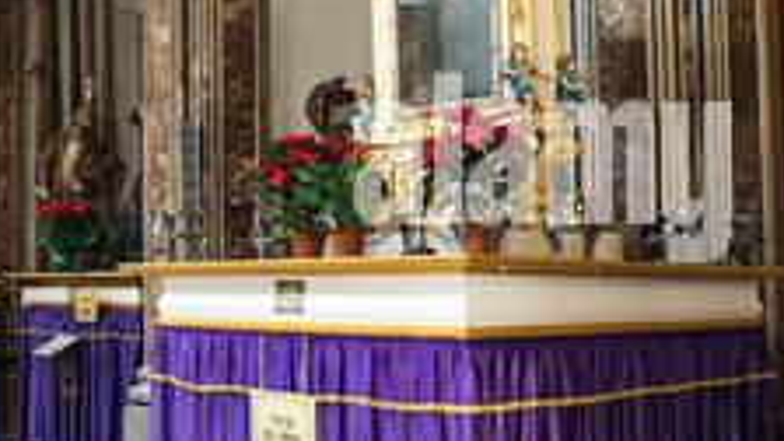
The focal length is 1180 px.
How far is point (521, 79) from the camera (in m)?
4.902
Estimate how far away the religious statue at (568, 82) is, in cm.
493.4
